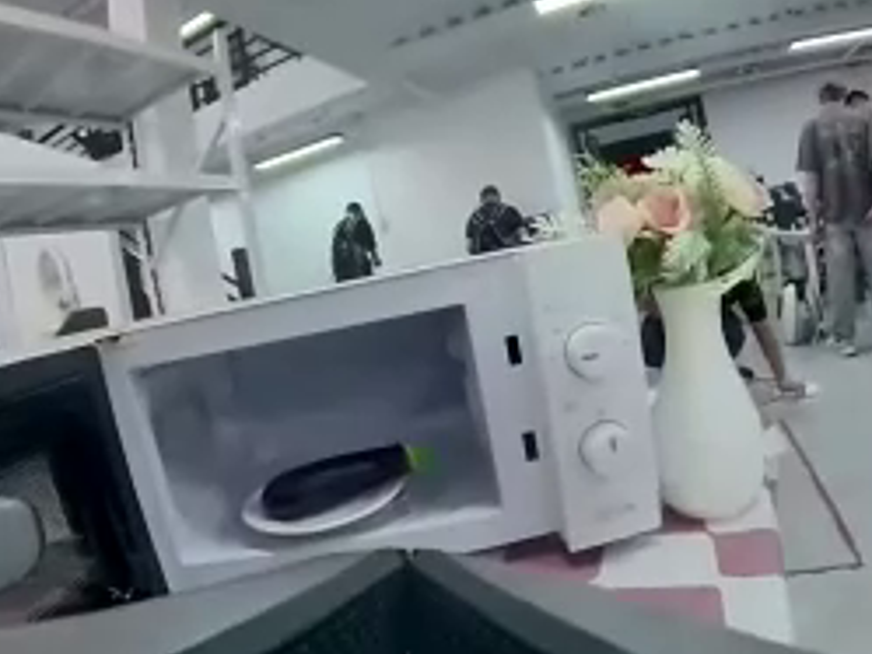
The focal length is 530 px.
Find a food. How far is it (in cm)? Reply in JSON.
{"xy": [341, 473], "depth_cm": 44.2}
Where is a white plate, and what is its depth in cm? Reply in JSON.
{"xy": [253, 519], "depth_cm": 42.4}
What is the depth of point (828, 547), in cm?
124.6
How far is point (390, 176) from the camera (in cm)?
482.9
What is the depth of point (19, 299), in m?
4.167
